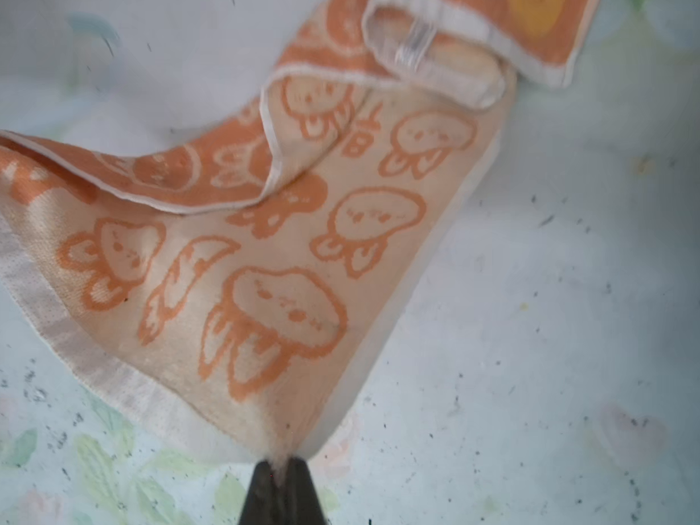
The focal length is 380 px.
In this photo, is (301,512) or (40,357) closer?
(301,512)

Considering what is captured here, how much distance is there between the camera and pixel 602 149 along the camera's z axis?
26.3cm

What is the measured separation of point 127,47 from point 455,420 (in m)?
0.341

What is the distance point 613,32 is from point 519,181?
0.101 meters

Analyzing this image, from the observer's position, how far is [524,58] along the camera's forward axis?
251 mm

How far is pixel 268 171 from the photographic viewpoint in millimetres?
236

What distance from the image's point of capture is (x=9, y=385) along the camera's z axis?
9.98 inches

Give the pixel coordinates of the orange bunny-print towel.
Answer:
[278,255]

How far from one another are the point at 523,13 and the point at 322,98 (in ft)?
0.410

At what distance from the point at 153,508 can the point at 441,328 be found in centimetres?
22.9

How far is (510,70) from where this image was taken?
253mm

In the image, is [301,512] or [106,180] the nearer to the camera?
[301,512]

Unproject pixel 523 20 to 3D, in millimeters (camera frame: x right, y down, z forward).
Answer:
(99, -134, 250)

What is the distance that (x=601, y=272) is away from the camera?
10.16 inches

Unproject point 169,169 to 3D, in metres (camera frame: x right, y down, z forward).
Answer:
(-0.118, -0.056, 0.232)

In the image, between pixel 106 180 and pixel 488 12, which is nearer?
pixel 106 180

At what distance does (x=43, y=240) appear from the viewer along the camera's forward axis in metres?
0.146

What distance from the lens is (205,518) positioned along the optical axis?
248 millimetres
